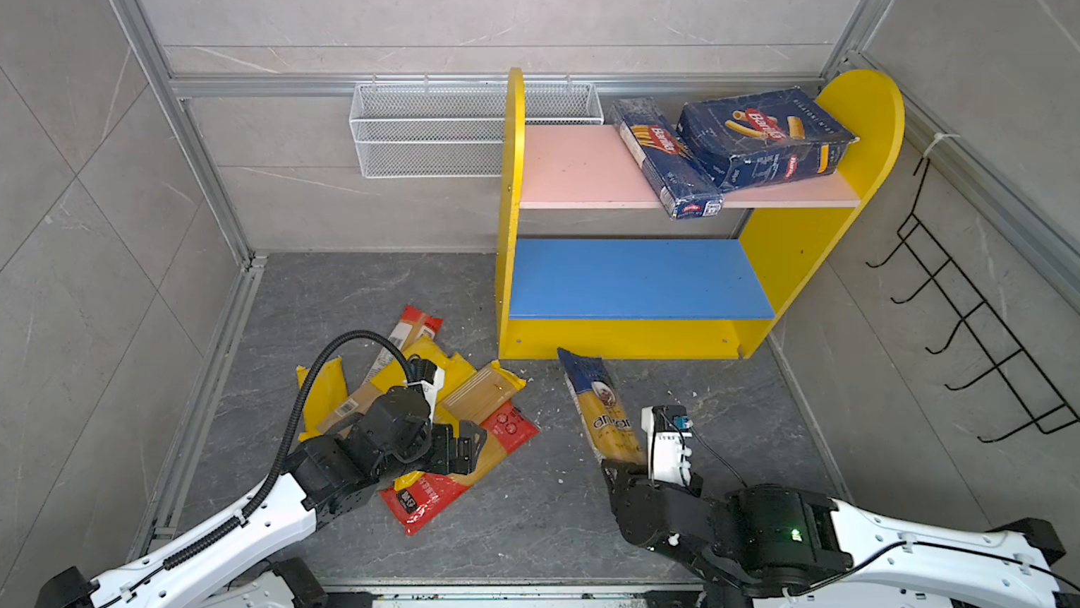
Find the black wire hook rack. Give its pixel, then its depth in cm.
(971, 309), 69.0 cm
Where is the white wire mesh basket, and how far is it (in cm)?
(434, 137), 89.8 cm
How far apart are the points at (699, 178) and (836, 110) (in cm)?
27.4
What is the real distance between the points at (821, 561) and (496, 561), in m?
0.49
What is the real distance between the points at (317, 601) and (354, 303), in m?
0.61
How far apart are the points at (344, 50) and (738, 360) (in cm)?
95.8
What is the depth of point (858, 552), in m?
0.44
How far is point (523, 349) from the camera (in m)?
1.05
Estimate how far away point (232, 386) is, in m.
1.01
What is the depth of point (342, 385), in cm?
99.3
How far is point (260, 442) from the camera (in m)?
0.93
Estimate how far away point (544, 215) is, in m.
1.19
